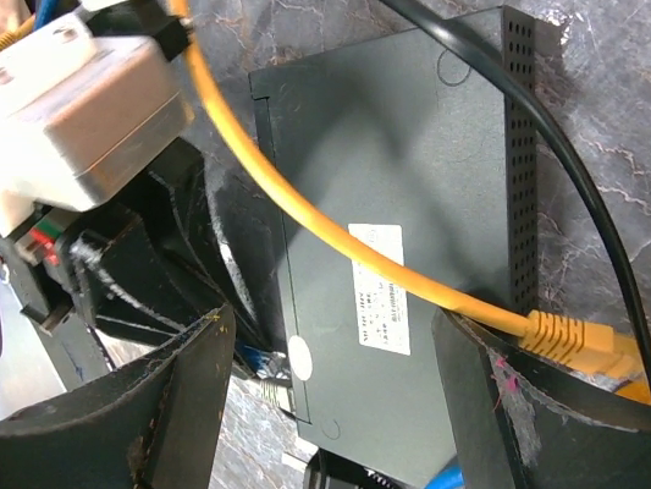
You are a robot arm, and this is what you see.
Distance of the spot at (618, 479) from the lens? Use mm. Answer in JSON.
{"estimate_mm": 54}
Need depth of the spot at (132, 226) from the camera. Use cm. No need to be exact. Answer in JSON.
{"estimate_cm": 16}
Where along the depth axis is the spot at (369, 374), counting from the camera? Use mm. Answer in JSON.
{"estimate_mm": 177}
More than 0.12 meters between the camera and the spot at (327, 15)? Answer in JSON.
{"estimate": true}
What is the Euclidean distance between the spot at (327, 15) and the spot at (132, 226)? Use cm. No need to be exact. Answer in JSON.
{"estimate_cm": 11}
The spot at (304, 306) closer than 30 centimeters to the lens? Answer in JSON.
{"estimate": true}
